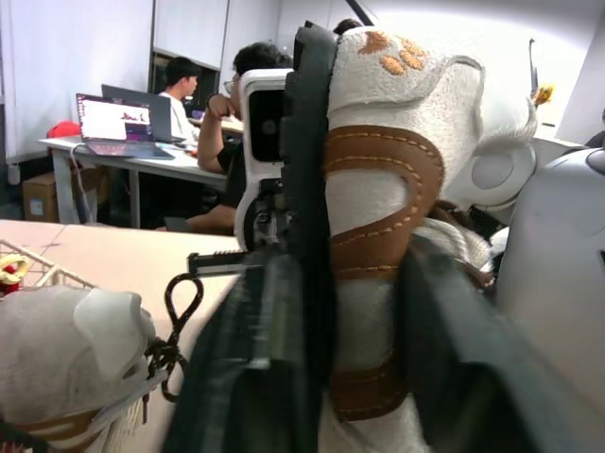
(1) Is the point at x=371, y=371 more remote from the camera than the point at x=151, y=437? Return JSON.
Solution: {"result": false}
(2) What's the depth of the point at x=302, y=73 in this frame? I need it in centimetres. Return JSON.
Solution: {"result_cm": 8.4}
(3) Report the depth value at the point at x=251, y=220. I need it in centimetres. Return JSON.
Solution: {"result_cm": 20.4}
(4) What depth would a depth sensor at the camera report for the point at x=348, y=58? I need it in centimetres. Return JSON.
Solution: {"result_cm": 8.3}
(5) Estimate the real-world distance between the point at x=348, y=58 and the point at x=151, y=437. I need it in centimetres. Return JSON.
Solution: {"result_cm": 33.0}
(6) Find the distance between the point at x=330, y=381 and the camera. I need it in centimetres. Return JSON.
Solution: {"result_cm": 8.7}
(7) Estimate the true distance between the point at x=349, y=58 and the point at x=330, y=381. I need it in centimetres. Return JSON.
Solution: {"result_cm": 7.4}
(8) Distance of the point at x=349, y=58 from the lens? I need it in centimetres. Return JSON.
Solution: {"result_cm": 8.3}
